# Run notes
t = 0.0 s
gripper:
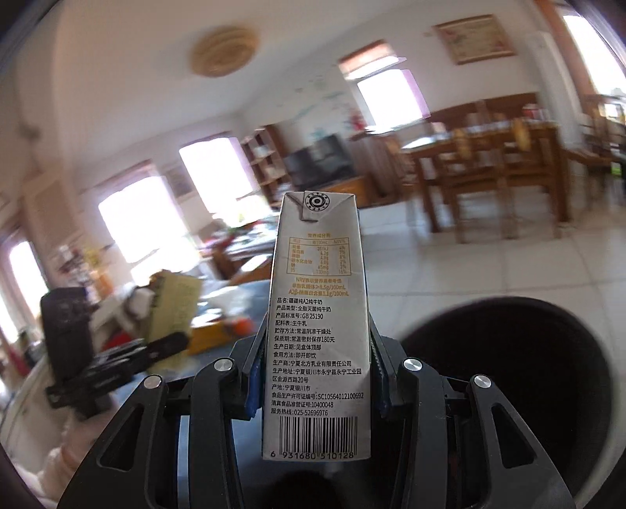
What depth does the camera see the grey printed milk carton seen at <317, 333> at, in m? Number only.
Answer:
0.10
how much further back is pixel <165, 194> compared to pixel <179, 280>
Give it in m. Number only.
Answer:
3.31
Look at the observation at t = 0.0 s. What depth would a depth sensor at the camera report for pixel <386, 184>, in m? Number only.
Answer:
3.50
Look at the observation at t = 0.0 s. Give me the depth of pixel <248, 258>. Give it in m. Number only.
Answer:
3.04
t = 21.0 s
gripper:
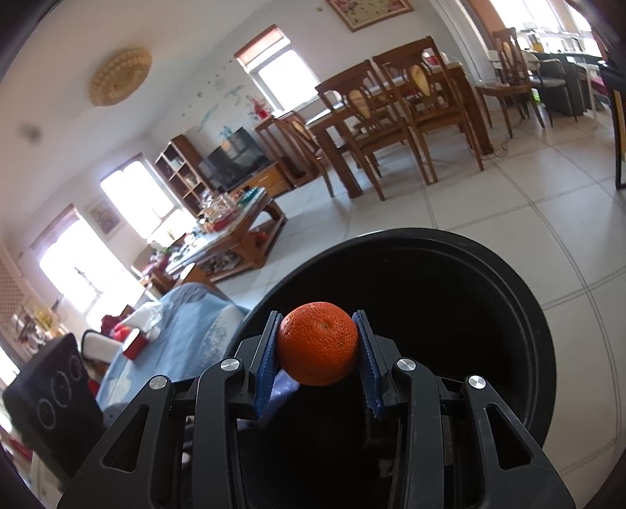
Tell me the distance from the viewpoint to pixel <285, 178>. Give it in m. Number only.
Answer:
3.58
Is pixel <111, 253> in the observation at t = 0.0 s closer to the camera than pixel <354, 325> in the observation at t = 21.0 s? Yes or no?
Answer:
no
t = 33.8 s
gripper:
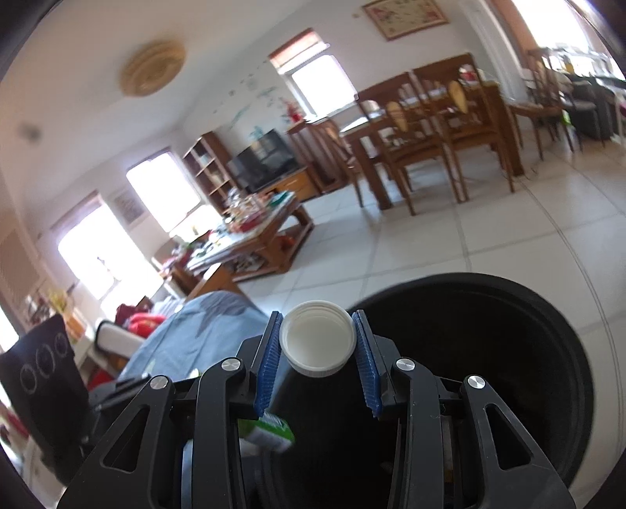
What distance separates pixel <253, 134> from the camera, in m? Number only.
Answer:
3.93
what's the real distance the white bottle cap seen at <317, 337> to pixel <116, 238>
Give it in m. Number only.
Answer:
4.42
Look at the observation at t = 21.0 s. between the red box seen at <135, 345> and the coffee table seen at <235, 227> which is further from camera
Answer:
coffee table
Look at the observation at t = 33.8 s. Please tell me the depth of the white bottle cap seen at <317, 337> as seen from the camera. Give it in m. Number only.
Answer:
0.11
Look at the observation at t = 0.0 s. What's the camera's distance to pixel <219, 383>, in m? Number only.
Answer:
0.07
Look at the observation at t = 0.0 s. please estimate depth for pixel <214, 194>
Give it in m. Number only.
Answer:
4.25
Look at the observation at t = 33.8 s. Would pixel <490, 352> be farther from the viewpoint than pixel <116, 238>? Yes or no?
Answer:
no
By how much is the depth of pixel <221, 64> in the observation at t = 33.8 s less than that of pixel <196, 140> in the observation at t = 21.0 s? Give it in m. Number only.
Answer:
1.00
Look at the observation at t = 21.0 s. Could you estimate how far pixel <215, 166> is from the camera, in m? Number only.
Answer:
3.89
